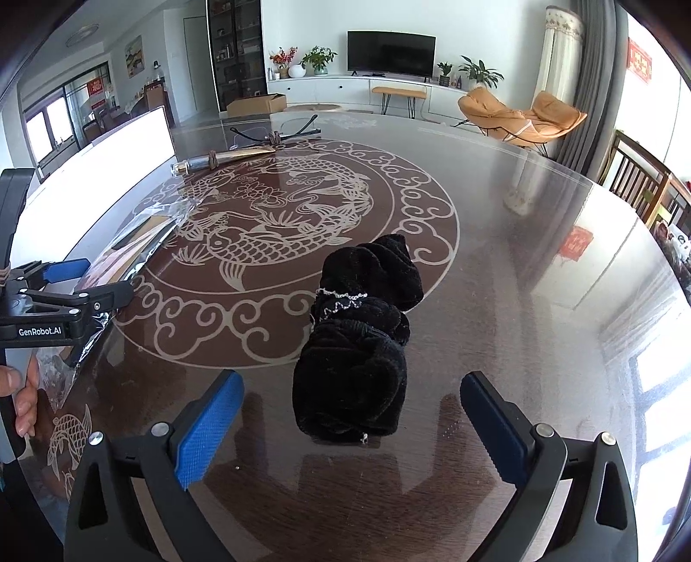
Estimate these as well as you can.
> Could you tell me how far apart point column 315, row 480 and point column 372, row 155 really are? [cm] Roughly is fine. Return JSON.
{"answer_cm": 30}
> Estimate the true distance between point column 421, row 251 and point column 378, row 429. [cm] Roughly is fine. Return JSON.
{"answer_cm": 12}
> Please tell me the depth of point column 239, row 86 as seen from the camera. [cm] Roughly is fine. Return JSON.
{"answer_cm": 236}
> In terms of distance to the camera, which is greater: point column 315, row 480 or point column 486, row 230? Return JSON.
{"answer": "point column 486, row 230"}
